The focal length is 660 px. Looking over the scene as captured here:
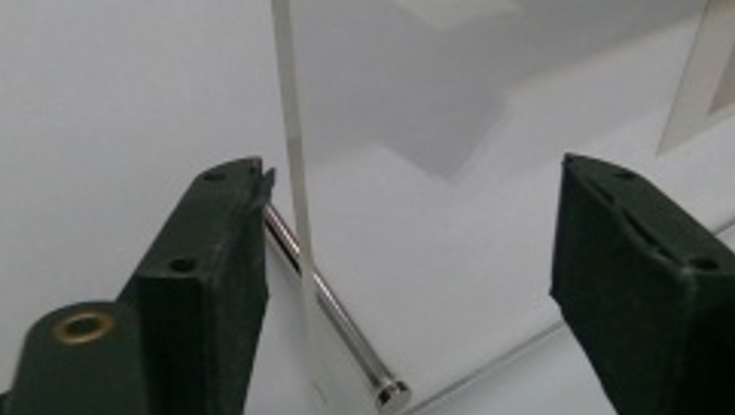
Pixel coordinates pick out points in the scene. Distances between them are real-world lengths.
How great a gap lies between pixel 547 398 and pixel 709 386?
0.275 feet

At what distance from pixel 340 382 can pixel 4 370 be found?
7.3 centimetres

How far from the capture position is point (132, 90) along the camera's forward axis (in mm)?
195

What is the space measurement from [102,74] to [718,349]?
18.1cm

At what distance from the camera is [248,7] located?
0.222 metres

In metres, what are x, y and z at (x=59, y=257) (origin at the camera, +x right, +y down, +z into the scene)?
(-0.076, 0.012, 0.160)

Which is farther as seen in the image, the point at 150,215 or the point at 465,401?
the point at 150,215

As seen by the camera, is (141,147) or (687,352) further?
(141,147)

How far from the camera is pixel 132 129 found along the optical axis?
18.6cm

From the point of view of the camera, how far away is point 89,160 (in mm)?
178

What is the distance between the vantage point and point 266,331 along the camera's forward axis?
0.500 feet

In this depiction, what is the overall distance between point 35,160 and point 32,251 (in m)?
0.030

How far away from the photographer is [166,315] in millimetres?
76

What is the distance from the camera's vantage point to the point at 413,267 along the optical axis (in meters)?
0.171

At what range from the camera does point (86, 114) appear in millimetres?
188

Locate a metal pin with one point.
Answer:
[333,309]

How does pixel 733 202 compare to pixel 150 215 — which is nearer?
pixel 150 215

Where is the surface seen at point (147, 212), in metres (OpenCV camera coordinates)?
(-0.057, 0.001, 0.171)
